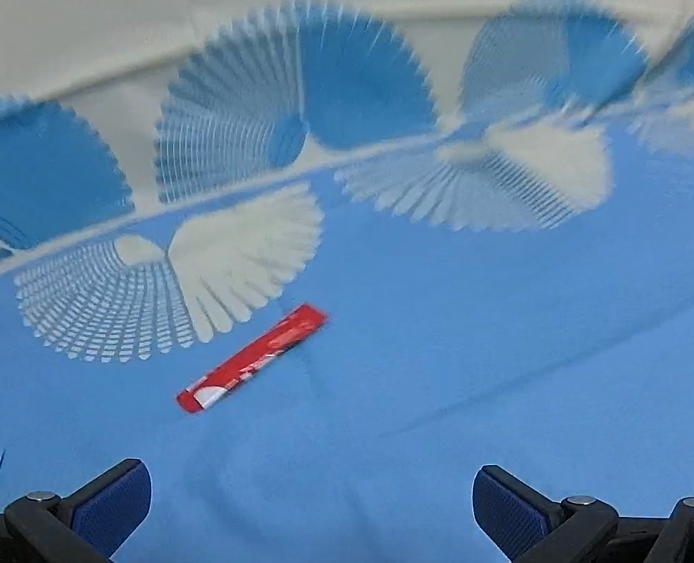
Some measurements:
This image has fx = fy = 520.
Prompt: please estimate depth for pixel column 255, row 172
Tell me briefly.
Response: 17.8 in.

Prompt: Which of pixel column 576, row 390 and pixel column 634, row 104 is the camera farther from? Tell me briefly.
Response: Pixel column 634, row 104, I'd say.

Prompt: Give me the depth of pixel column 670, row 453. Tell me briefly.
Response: About 8.8 in.

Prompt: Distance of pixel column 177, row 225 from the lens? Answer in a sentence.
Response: It's roughly 16.7 in from the lens.

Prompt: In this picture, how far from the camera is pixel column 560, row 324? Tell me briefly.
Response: Estimated at 11.9 in.

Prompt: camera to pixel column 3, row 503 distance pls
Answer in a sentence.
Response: I'd estimate 9.4 in.

